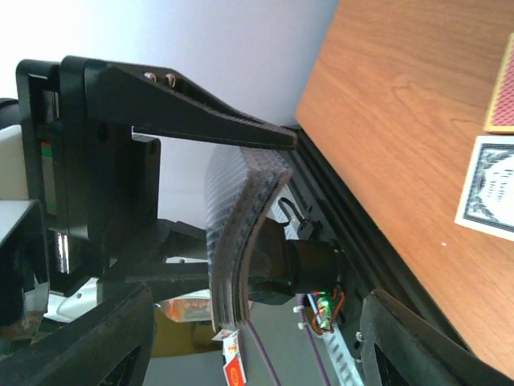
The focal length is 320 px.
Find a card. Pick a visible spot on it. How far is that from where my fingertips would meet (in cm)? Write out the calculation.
Where the fingertips would meet: at (260, 304), depth ≈ 9.5 cm
Card: at (486, 205), depth ≈ 20.7 cm
Forward = object depth - fingertip depth = 20.7 - 9.5 = 11.2 cm
Right of the fingertips ≈ 15.1 cm
Down from the fingertips ≈ -2.5 cm
Distance = √(forward² + right² + down²) = √(11.2² + 15.1² + (-2.5)²) = 19.0 cm
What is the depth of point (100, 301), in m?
0.134
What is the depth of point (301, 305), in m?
0.445
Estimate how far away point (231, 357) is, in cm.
69.1
